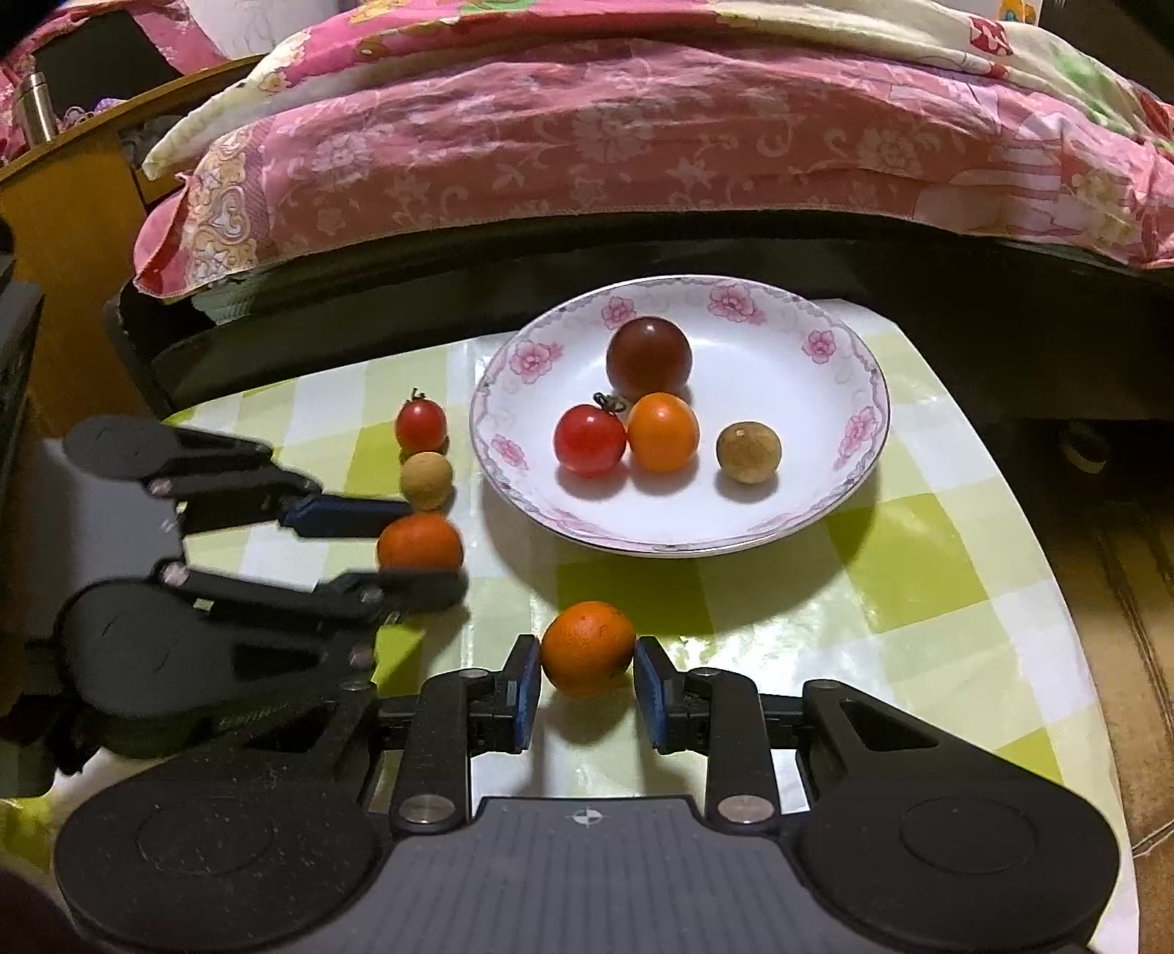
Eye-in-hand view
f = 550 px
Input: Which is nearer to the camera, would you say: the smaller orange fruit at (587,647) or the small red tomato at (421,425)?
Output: smaller orange fruit
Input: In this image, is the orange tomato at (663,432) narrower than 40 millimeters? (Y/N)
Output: Y
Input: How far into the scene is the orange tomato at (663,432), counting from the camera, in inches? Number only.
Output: 8.5
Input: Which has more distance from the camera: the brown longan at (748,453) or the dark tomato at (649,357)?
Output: dark tomato
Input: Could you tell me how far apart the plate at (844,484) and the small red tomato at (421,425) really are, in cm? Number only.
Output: 19.6
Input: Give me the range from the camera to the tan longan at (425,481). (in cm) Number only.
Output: 23.8
